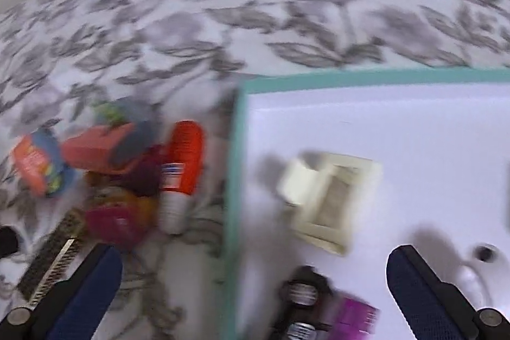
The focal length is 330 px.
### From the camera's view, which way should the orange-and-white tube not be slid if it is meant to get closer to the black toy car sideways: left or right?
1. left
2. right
1

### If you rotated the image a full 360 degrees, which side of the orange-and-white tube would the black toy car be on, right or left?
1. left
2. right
2

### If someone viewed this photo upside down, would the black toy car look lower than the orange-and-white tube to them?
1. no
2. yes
1

